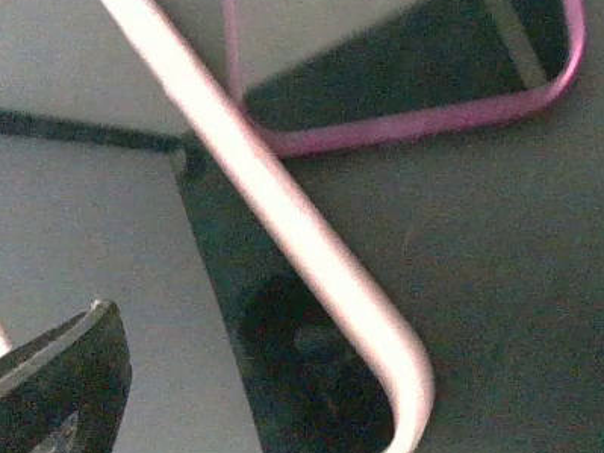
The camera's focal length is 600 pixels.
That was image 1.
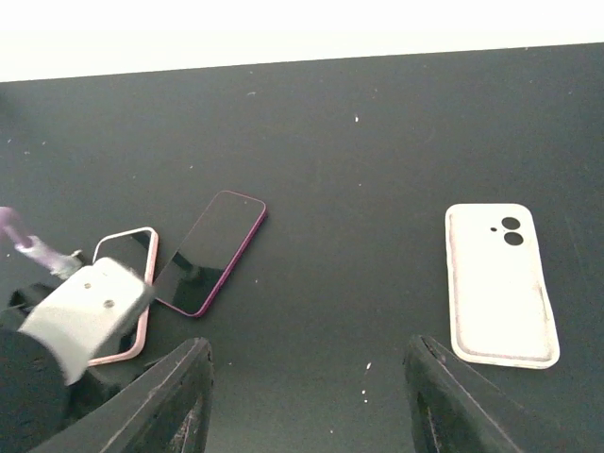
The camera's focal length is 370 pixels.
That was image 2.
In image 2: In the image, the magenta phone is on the left.
